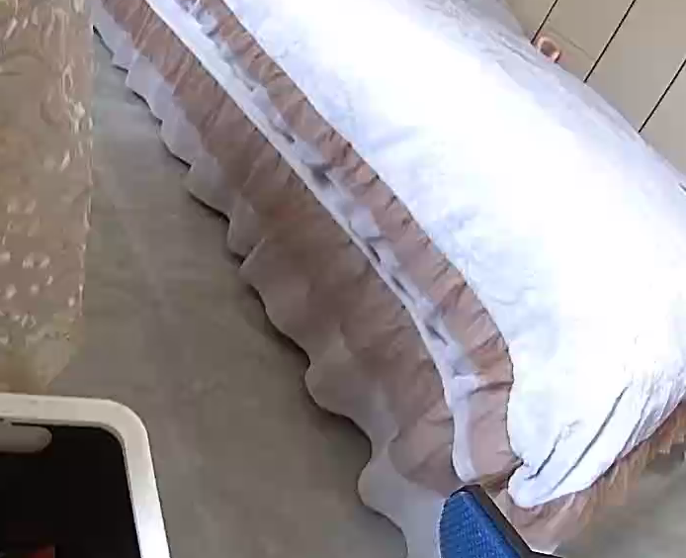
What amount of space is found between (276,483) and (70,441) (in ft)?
1.402

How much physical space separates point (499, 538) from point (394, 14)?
1.010 meters

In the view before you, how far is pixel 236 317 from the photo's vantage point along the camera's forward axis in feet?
3.192

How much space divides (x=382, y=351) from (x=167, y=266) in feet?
1.342

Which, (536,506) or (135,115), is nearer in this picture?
(536,506)

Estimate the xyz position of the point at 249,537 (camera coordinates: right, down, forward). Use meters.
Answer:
(-0.104, 0.314, 0.689)

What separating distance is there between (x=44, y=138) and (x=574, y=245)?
0.497m

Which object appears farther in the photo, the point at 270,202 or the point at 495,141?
the point at 270,202

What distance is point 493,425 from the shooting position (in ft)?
1.884

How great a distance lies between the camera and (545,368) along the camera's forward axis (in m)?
0.570

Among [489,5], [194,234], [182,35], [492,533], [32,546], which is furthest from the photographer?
[489,5]

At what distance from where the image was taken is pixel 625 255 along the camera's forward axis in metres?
0.607

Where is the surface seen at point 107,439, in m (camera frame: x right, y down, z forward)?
(-0.162, 0.112, 0.390)

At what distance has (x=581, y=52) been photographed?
3.089 m

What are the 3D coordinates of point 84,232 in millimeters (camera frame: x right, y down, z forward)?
(-220, -42, 491)

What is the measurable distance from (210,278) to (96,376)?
0.305 metres

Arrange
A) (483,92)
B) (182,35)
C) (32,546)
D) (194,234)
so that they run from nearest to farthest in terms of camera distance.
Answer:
(32,546) < (483,92) < (194,234) < (182,35)

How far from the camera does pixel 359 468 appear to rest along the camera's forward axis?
0.862m

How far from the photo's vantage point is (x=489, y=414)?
58.5 centimetres

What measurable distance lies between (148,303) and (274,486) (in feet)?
1.127

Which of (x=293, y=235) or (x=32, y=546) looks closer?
(x=32, y=546)

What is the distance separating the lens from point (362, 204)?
30.64 inches

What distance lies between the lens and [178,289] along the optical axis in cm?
95.2
